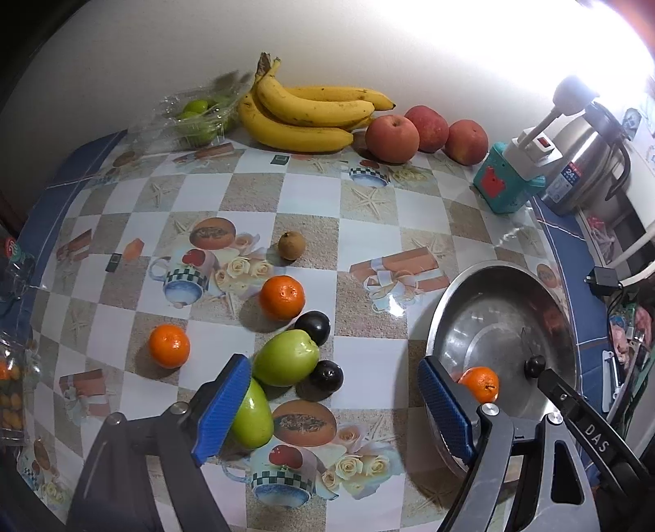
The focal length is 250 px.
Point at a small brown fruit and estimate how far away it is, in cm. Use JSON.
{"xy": [292, 242], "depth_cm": 21.6}
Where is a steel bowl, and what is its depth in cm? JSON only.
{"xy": [496, 316], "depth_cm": 23.5}
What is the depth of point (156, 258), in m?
0.220
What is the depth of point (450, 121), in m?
0.340
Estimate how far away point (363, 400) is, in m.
0.191
